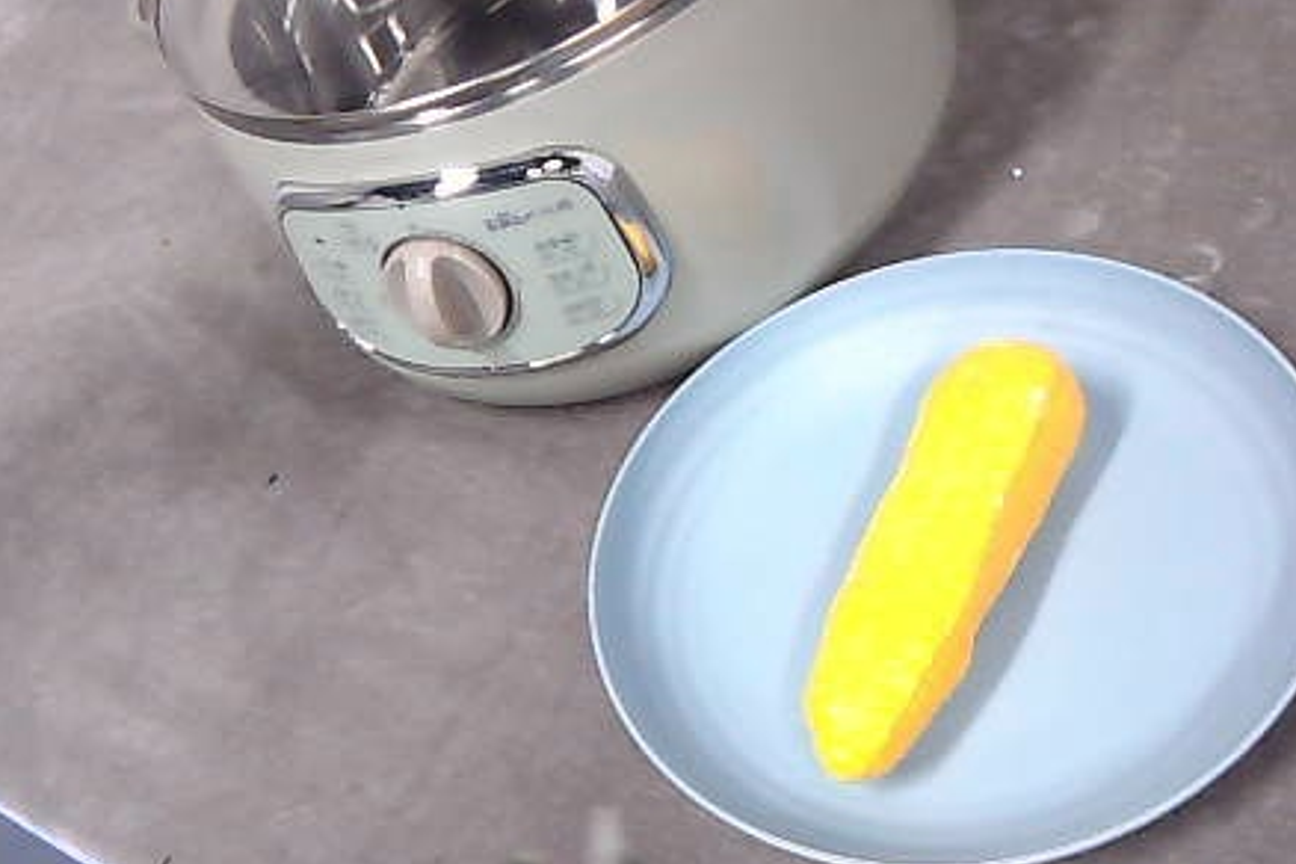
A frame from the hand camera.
How wide is the knob from the gripper's point of view? [centimetres] -> 3.8
How much jaw opening does the yellow corn require? [centimetres] -> 3.8
How long is the yellow corn? [centimetres] -> 13.0
Looking at this photo, what's the depth of the knob? [centimetres] -> 40.0
